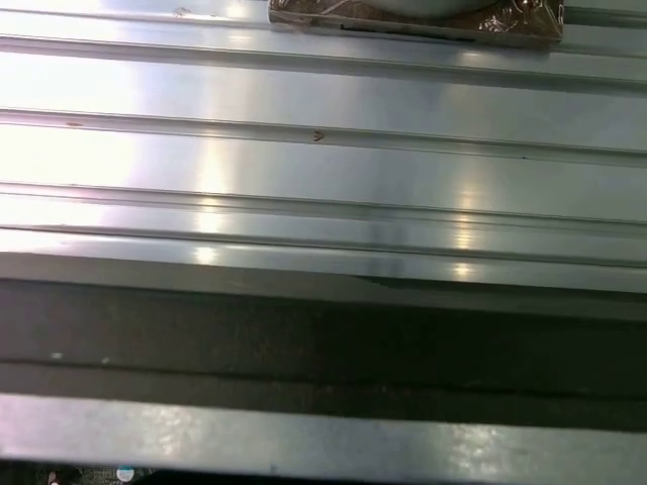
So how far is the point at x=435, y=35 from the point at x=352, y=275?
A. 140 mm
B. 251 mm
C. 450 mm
A
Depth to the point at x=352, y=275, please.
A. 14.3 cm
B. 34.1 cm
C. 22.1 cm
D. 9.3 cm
C
